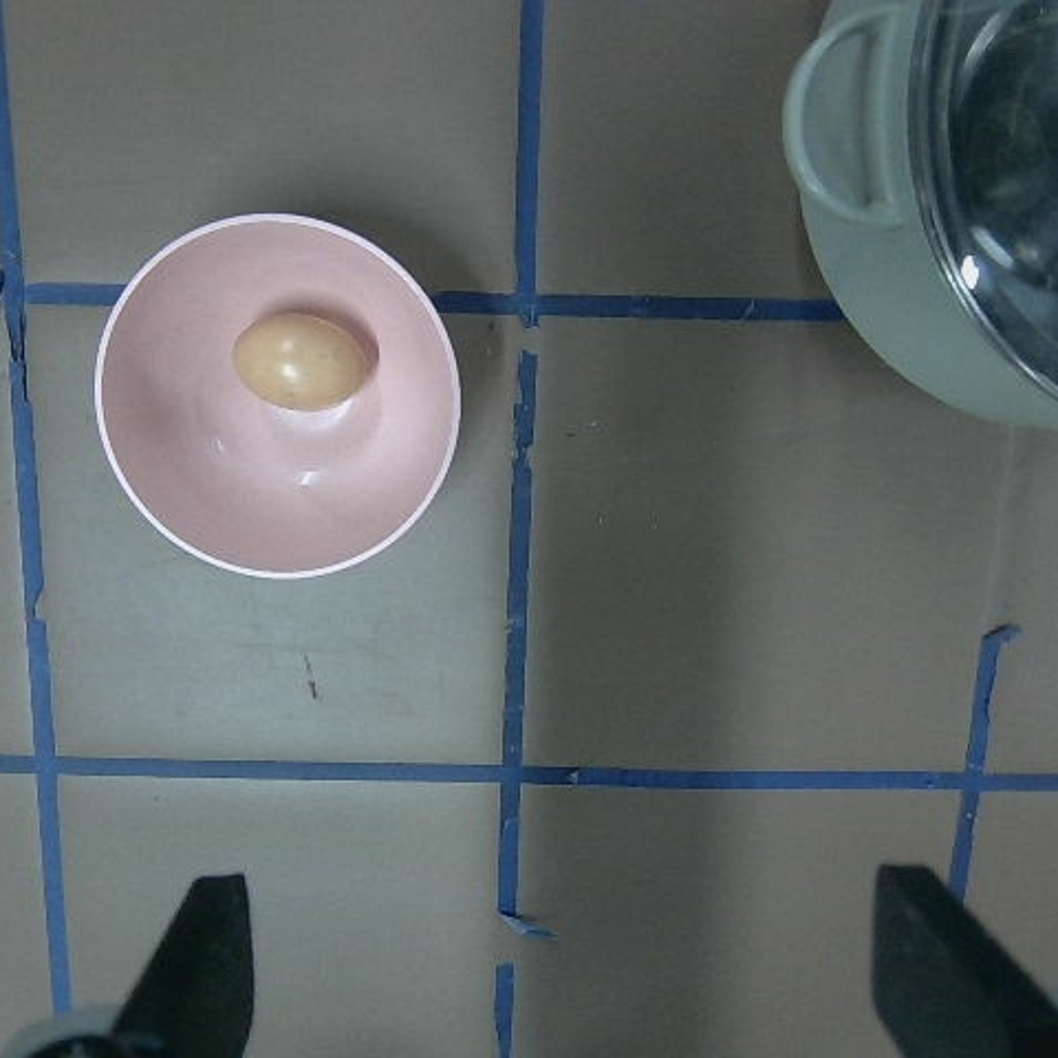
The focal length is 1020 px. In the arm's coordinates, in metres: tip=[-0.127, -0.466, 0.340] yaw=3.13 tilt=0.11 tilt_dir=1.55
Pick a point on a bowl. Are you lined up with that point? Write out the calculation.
Bowl: at (195, 472)
Spot straight below the gripper: (502, 502)
Gap right in the picture ≈ -0.141 m
Gap up in the picture ≈ 0.019 m
Picture right, in the arm's axes = (cos(yaw), sin(yaw)) = (cos(3.13), sin(3.13)) = (-1.000, 0.012)
Picture up, in the arm's axes = (-sin(yaw), cos(yaw)) = (-0.012, -1.000)
Move = gap right × picture right + gap up × picture up = -0.141 × (-1.000, 0.012) + 0.019 × (-0.012, -1.000) = (0.141, -0.021) m
Goal = tip + move = (-0.127, -0.466) + (0.141, -0.021) = (0.014, -0.487) m
Distance to move = √(0.141² + (-0.021)²) = 0.143 m
Lined up (within 0.02 m)? 0.143 ≥ 0.02, so no
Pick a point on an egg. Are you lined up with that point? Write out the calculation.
Egg: at (298, 360)
Spot straight below the gripper: (502, 502)
Gap right in the picture ≈ -0.091 m
Gap up in the picture ≈ 0.071 m
Picture right, in the arm's axes = (cos(yaw), sin(yaw)) = (cos(3.13), sin(3.13)) = (-1.000, 0.012)
Picture up, in the arm's axes = (-sin(yaw), cos(yaw)) = (-0.012, -1.000)
Move = gap right × picture right + gap up × picture up = -0.091 × (-1.000, 0.012) + 0.071 × (-0.012, -1.000) = (0.090, -0.072) m
Goal = tip + move = (-0.127, -0.466) + (0.090, -0.072) = (-0.037, -0.538) m
Distance to move = √(0.090² + (-0.072)²) = 0.115 m
Lined up (within 0.02 m)? 0.115 ≥ 0.02, so no
